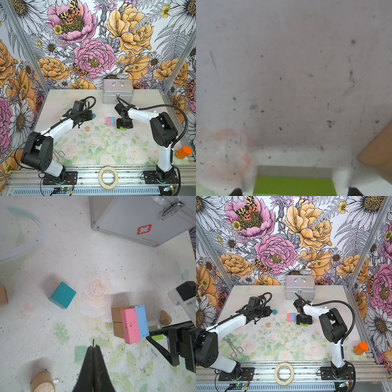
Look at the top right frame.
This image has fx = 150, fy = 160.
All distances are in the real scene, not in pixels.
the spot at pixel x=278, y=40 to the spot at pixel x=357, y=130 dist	6.3 centimetres
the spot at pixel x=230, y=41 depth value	7.2 centimetres
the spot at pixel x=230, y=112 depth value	8.2 centimetres
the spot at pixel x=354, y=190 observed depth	8.4 centimetres
